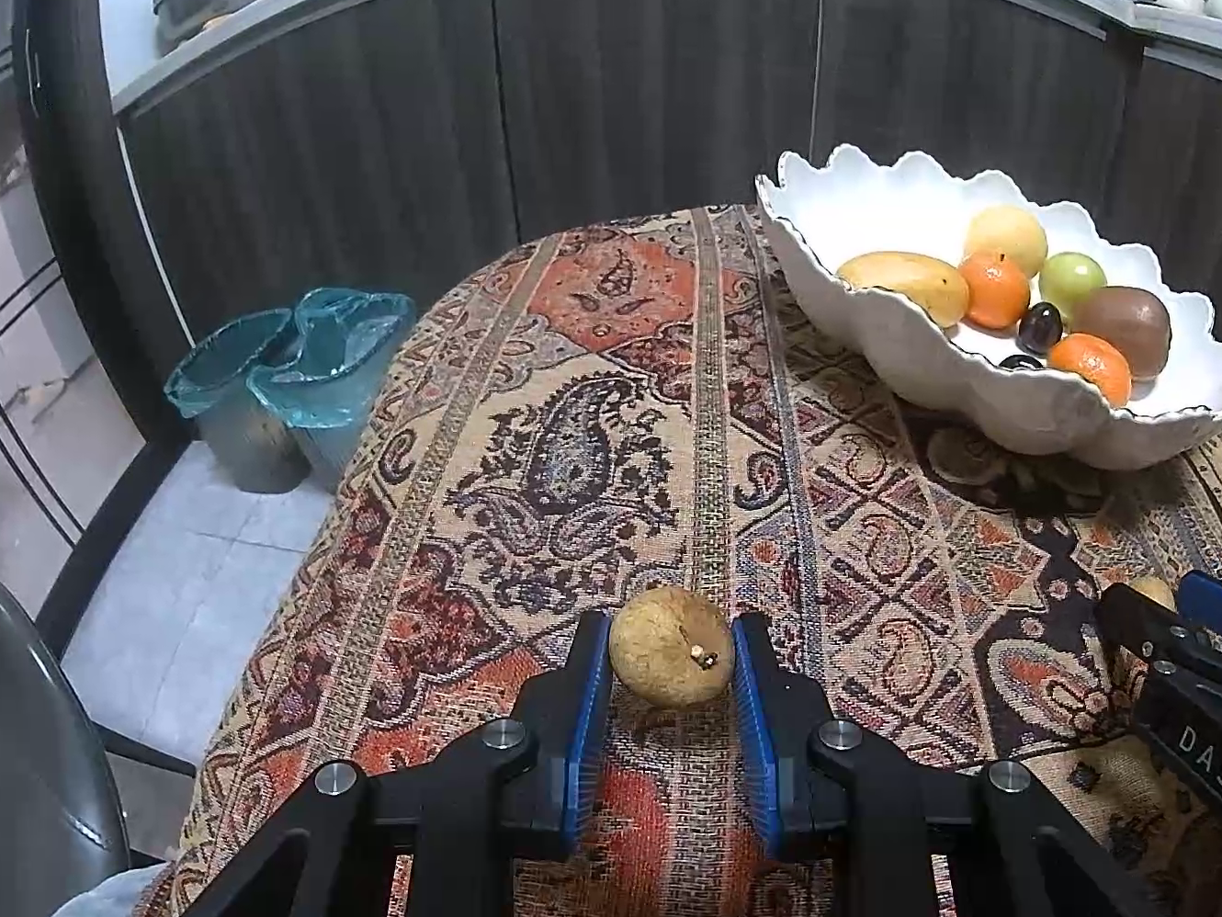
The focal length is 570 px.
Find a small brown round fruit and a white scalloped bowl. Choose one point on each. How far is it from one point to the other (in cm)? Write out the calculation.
Small brown round fruit: at (672, 646), depth ≈ 10.7 cm
White scalloped bowl: at (908, 340), depth ≈ 17.4 cm
Difference in the image plane ≈ 11.3 cm
Depth difference = 17.4 − 10.7 = 6.7 cm
Total distance = √(difference in the image plane² + depth difference²) = √(11.3² + 6.7²) = 13.1 cm
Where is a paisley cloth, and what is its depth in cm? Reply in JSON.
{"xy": [584, 432], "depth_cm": 21.5}
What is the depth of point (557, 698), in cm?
8.7
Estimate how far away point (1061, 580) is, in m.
0.168
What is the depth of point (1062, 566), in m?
0.173
